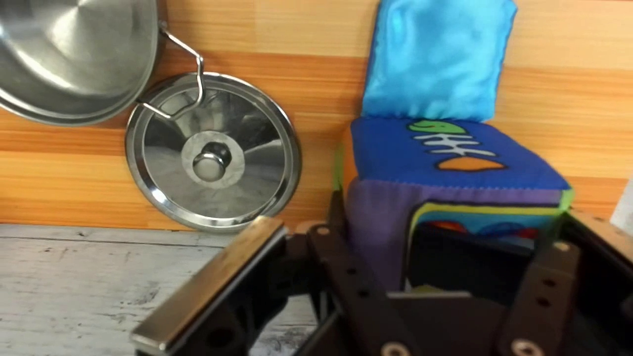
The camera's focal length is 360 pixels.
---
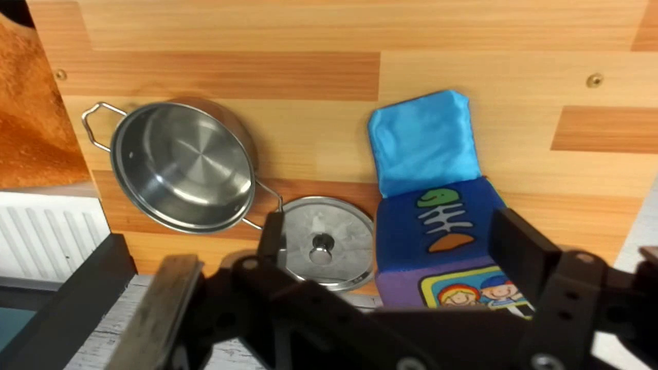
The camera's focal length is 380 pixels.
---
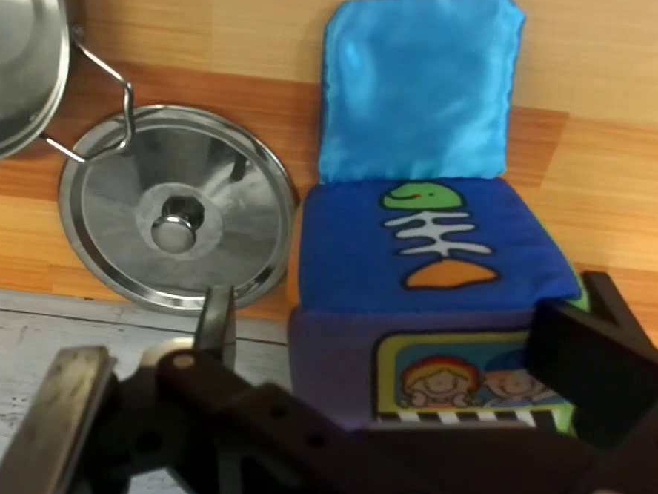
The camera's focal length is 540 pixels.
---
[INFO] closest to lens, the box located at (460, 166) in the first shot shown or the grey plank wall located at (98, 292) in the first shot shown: the box
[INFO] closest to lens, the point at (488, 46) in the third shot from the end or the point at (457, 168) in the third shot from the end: the point at (457, 168) in the third shot from the end
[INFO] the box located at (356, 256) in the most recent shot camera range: 0.160 m
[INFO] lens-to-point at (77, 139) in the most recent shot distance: 0.213 m
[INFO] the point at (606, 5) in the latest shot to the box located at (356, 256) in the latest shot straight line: 0.119 m
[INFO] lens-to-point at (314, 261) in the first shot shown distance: 0.107 m
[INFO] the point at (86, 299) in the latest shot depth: 0.259 m
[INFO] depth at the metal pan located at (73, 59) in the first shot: 0.191 m
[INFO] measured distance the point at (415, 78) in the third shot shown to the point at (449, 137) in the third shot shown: 0.024 m
